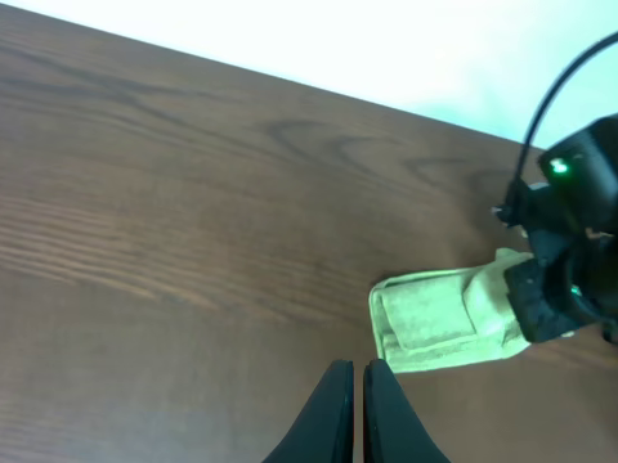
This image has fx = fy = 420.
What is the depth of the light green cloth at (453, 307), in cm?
49.1
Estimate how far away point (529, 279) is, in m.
0.345
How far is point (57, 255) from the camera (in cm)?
41.6
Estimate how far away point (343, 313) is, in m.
0.466
